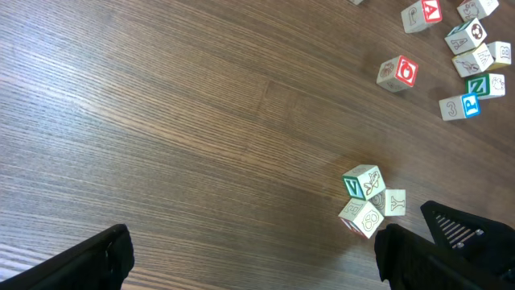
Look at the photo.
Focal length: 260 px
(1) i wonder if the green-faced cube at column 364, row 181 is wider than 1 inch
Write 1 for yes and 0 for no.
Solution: 1
